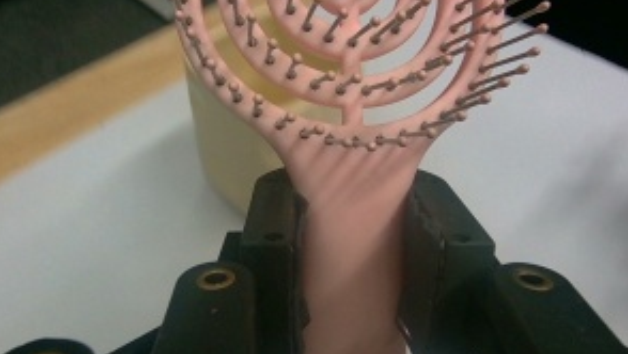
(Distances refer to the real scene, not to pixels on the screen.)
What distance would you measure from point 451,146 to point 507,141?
0.050m

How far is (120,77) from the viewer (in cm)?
44.4

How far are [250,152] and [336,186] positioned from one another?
178mm

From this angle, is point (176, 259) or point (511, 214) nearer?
point (176, 259)

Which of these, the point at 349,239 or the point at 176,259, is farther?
the point at 176,259

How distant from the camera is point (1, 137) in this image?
38.5 cm

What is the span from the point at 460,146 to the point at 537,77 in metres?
0.138

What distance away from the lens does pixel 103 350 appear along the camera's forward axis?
25.9 cm

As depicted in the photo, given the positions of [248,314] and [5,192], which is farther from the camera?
[5,192]

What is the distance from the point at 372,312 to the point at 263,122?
44 millimetres

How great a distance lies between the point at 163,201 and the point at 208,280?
0.272m

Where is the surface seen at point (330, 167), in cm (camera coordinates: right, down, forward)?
(0.3, -0.2, 9.0)

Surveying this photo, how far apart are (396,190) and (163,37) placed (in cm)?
45.9

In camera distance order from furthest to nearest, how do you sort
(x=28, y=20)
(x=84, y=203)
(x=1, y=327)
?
(x=28, y=20), (x=84, y=203), (x=1, y=327)

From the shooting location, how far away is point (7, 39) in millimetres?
1457

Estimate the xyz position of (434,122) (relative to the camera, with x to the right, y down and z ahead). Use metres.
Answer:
(0.023, -0.010, 0.091)

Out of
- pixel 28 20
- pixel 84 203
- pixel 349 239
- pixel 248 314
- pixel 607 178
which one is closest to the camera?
pixel 248 314

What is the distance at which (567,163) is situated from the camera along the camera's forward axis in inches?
15.17

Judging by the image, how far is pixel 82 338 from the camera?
0.863ft

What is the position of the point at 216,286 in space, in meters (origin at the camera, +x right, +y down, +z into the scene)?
(-0.015, 0.017, 0.070)

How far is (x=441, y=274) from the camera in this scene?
0.253 ft

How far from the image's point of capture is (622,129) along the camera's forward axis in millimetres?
417

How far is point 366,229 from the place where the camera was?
0.305 ft
